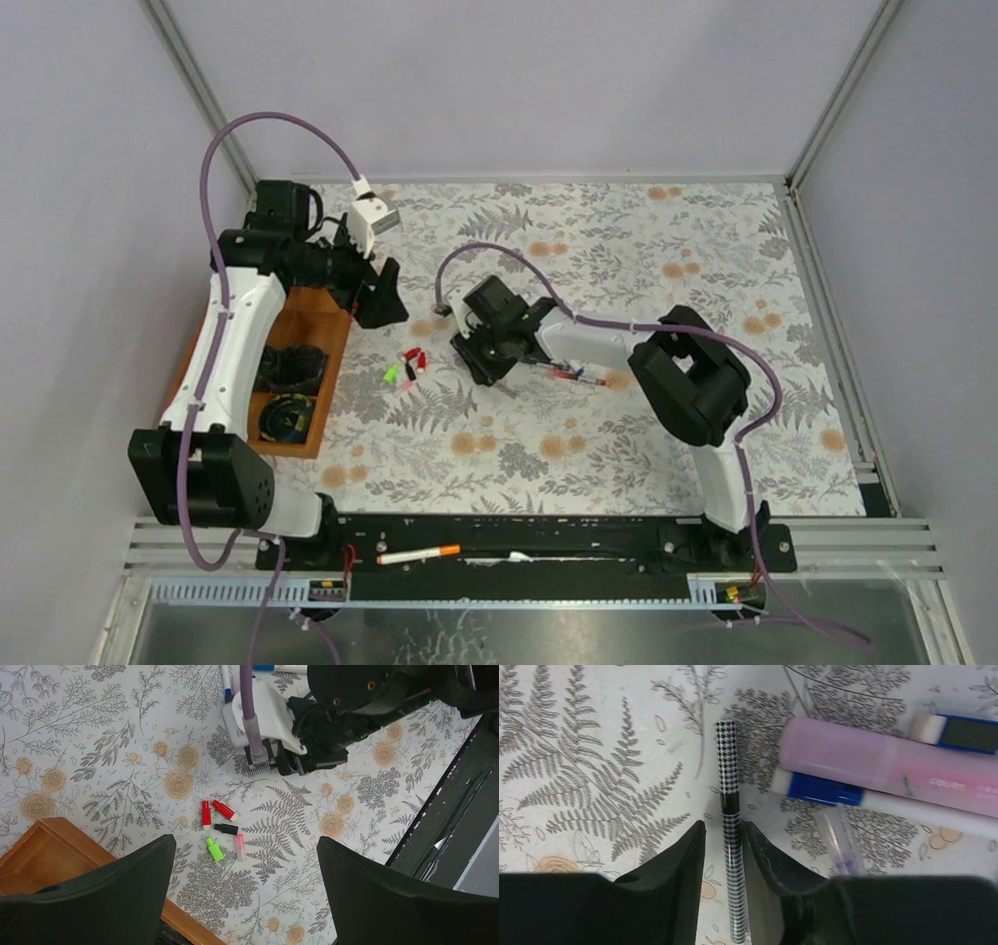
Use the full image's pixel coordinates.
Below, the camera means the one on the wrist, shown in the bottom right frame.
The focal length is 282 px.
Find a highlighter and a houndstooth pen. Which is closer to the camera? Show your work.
Highlighter: pixel (889, 766), depth ≈ 11.6 cm
Houndstooth pen: pixel (730, 822), depth ≈ 14.6 cm
Compare the depths: 11.6 < 14.6
Closer to the camera: highlighter
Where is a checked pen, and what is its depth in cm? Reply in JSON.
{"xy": [728, 763], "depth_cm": 13.7}
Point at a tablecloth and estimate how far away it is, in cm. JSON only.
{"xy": [576, 783], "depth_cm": 16.1}
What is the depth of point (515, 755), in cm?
16.2
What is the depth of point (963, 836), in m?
0.136
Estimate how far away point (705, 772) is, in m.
0.147
